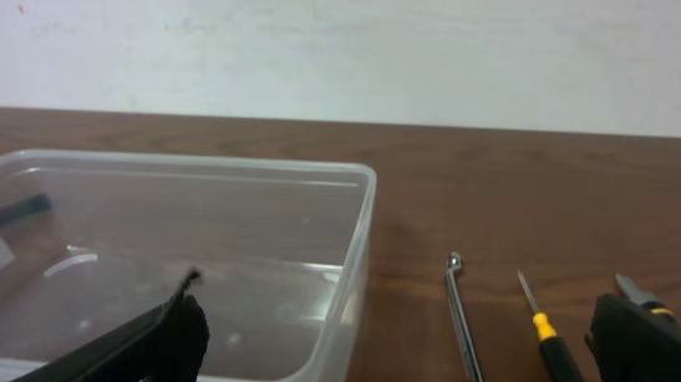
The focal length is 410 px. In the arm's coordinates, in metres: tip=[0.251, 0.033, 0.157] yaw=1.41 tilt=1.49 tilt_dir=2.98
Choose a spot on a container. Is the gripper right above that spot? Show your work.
Container: pixel (133, 217)
Where the gripper would land: below the image
Gap right in the image: about -0.238 m
Gap up in the image: about 0.231 m
Image right, in the arm's axes = (cos(yaw), sin(yaw)) = (cos(1.41), sin(1.41)) = (0.160, 0.987)
Image up, in the arm's axes = (-sin(yaw), cos(yaw)) = (-0.987, 0.160)
Move = gap right * image right + gap up * image up = -0.238 * (0.160, 0.987) + 0.231 * (-0.987, 0.160) = (-0.266, -0.198) m
Target = tip + move = (0.251, 0.033) + (-0.266, -0.198) = (-0.015, -0.165) m
Length of the move = sqrt((-0.266)^2 + (-0.198)^2) = 0.332 m
Lined up (within 0.02 m)? 0.332 >= 0.02, so no
